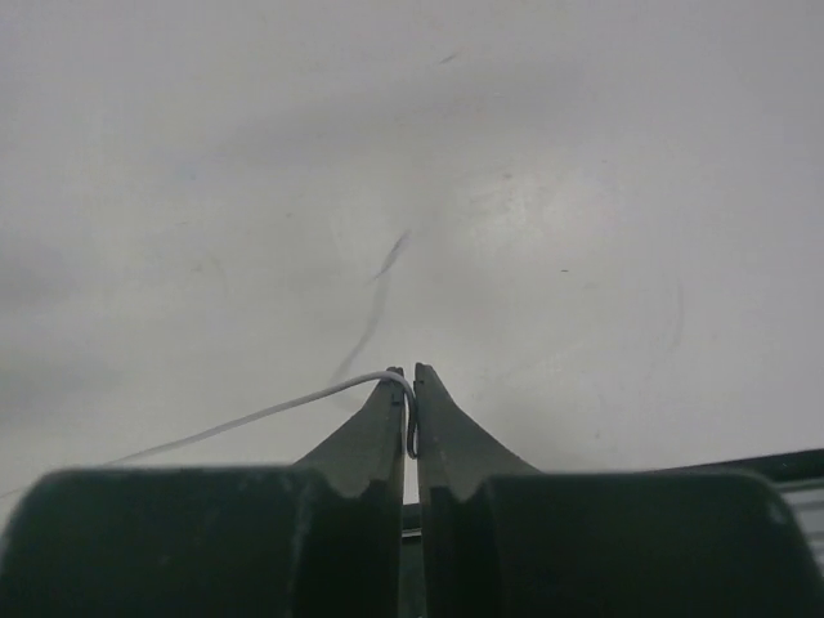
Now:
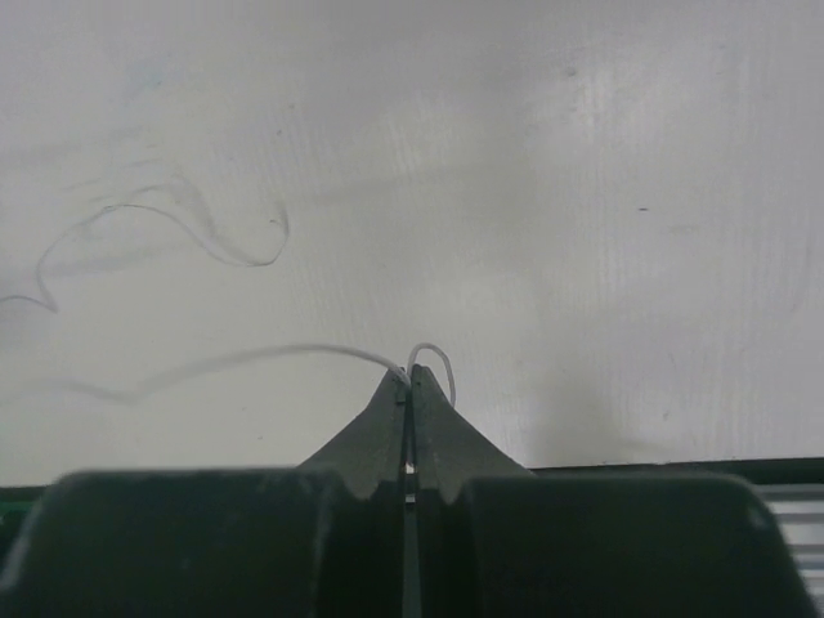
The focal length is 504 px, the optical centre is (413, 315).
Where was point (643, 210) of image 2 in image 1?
[564, 271]
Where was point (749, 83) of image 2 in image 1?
[625, 184]
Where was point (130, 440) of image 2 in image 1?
hidden
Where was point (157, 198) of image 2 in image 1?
[180, 265]
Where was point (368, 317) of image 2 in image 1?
[355, 361]
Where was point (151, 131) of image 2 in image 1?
[182, 212]
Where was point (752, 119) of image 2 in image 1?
[630, 207]
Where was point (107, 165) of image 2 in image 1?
[139, 238]
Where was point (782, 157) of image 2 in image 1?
[652, 233]
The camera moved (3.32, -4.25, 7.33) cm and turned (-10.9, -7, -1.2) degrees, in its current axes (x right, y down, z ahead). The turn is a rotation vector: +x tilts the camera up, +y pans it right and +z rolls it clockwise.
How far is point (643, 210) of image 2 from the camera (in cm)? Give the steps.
Same point in image 1: (564, 271)
Lens distortion: small
With the camera's turn undone = (564, 271) rotated by (10.9, 7, 1.2) degrees = (643, 171)
Parallax in y = 171 - 210 = -39 px
Pixels from centre = 171 - 315 = -144 px
Depth = (focal length * move down - pixels from centre * move ahead) / parallax = (504 * (-4.25) - (-144) * 7.33) / (-39) = (-2142 - (-1055.52)) / (-39) = -1086.48 / (-39) = 27.9 cm
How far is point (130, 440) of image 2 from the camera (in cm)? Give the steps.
Same point in image 1: hidden, so can't triangulate
Depth ≈ 42.4 cm
